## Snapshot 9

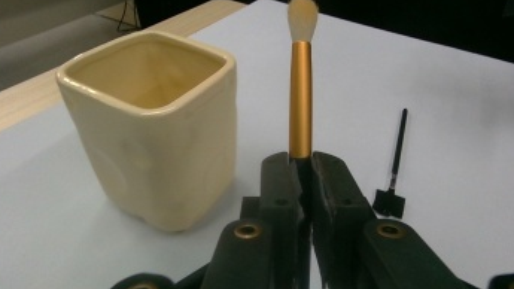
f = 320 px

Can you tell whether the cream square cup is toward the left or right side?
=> left
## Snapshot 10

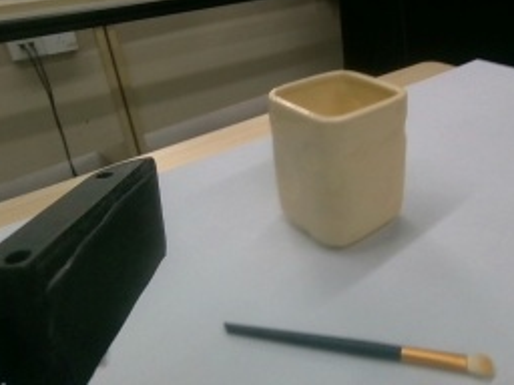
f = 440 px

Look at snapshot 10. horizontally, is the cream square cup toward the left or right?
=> right
